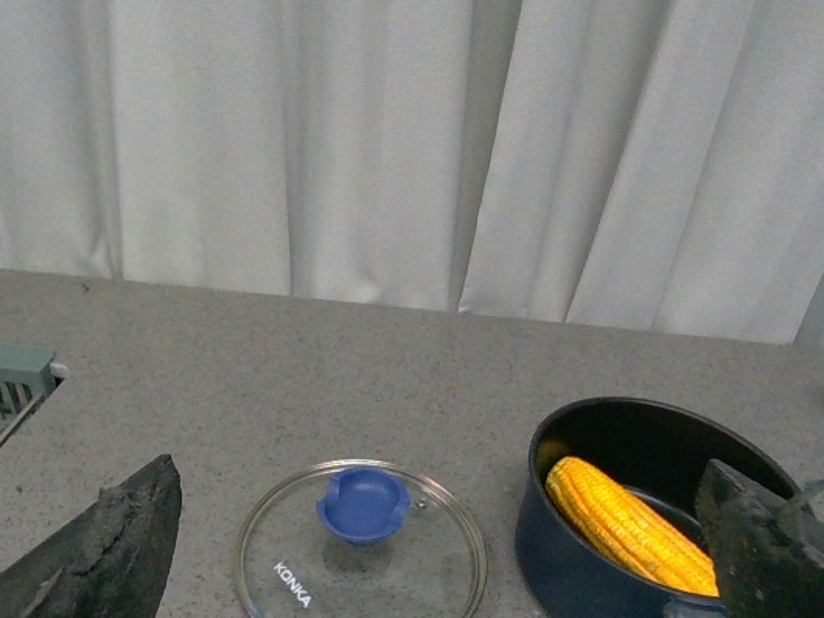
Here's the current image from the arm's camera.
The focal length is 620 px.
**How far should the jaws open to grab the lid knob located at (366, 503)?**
0.055 m

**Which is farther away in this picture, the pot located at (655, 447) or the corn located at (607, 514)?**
the pot

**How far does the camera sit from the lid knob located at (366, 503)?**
0.409 m

